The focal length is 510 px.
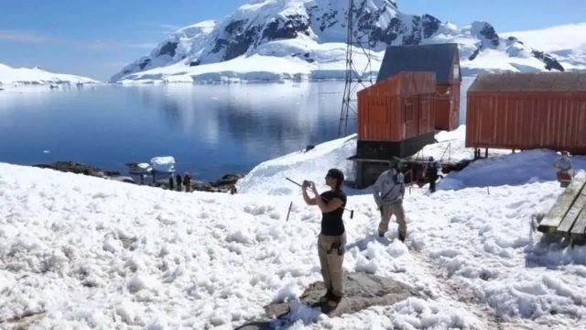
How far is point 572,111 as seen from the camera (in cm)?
2217

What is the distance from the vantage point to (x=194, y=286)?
8.18 metres

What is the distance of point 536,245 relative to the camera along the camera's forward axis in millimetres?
9445

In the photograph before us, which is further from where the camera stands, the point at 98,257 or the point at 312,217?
the point at 312,217

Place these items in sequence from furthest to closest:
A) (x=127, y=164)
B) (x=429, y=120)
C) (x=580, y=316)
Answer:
(x=127, y=164), (x=429, y=120), (x=580, y=316)

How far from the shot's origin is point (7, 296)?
24.8 ft

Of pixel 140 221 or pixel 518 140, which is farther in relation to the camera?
pixel 518 140

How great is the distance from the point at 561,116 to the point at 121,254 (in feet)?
66.8

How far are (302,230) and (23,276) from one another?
5100 millimetres

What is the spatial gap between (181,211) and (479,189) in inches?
388

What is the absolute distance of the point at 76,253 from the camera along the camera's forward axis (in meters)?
8.69

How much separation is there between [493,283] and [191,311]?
4.79 meters

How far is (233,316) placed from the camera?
289 inches

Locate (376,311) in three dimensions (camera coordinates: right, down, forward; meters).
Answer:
(1.21, 2.11, 7.42)

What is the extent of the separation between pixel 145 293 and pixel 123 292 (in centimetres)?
37

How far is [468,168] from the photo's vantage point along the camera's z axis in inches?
878

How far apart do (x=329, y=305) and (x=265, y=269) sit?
1.77 meters

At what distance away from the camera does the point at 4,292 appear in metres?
7.64

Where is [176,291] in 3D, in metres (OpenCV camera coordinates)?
(-1.84, 1.98, 8.08)

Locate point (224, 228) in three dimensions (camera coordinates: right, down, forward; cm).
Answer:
(-136, 127, 1022)

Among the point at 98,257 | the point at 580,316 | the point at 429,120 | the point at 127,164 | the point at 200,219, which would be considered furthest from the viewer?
the point at 127,164

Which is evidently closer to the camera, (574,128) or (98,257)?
(98,257)

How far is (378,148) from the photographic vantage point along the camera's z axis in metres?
28.0
